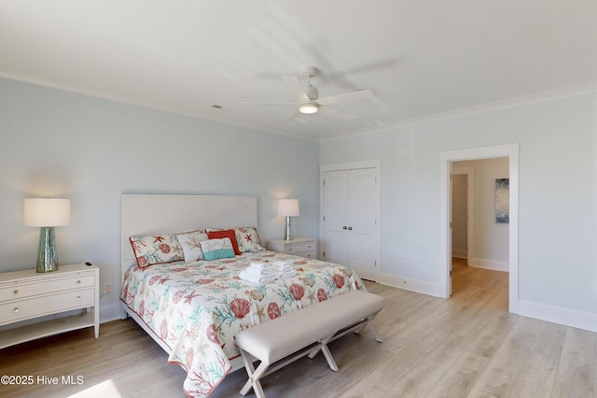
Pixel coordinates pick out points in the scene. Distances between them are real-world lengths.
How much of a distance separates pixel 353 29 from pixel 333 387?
104 inches

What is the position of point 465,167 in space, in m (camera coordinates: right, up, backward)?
(3.56, 0.67, -6.41)

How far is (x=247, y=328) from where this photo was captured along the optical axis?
7.41 feet

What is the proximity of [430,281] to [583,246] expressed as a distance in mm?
1781

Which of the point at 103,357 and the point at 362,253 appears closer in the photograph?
the point at 103,357

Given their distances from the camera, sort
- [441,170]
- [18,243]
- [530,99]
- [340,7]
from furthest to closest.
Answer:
1. [441,170]
2. [530,99]
3. [18,243]
4. [340,7]

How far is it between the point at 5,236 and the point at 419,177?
5.01 m

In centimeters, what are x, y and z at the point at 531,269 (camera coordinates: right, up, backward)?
(279, -84, -360)

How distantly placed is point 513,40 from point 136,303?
411 cm

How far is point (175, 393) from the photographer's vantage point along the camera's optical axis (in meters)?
2.16

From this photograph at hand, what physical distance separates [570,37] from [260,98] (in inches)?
112

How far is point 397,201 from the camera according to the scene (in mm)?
4824

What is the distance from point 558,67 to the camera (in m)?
2.78

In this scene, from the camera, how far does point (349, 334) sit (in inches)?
124

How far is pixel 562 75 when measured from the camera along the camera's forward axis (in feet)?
9.64

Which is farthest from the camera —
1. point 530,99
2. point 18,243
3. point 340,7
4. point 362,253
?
point 362,253

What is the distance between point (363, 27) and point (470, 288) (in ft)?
14.2

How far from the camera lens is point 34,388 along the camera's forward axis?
7.32 ft

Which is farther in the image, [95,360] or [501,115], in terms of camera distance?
[501,115]

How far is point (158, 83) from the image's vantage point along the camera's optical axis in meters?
3.20

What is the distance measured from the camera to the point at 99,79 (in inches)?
122

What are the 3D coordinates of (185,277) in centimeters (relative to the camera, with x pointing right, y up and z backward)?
(-108, -74, -286)

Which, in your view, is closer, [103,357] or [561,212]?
[103,357]
